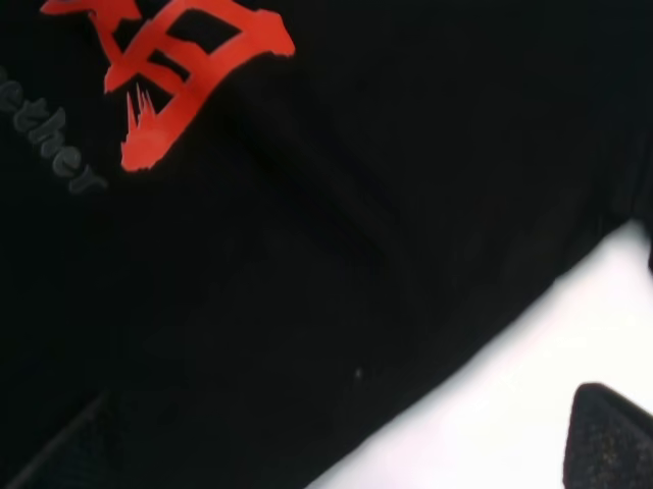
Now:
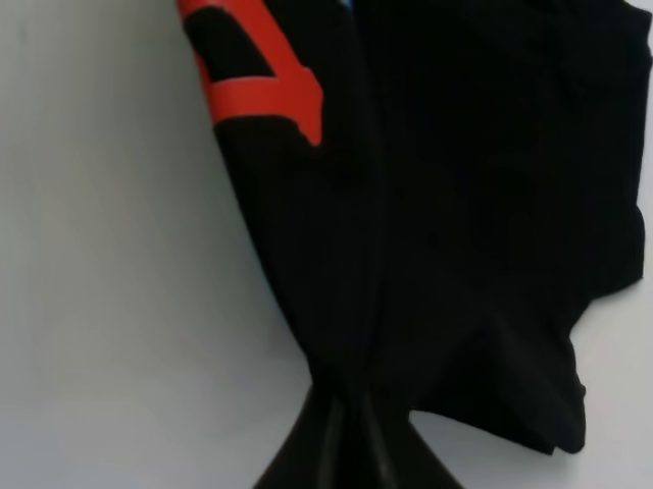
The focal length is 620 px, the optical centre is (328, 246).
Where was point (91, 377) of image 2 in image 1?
out of view
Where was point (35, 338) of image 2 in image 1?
out of view
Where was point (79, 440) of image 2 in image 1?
out of view
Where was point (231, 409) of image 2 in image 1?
out of view
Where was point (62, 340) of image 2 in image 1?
out of view
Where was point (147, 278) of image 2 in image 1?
out of view
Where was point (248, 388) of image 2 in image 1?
out of view
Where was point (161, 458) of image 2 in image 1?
out of view
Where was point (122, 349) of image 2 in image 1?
out of view
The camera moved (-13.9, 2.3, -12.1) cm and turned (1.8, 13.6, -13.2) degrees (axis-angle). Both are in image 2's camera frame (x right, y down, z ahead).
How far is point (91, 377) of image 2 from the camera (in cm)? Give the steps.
In image 1: out of view, so can't triangulate
Depth by eye ≈ 28.5 cm
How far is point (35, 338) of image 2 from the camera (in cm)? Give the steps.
In image 1: out of view, so can't triangulate
Depth by eye ≈ 27.8 cm
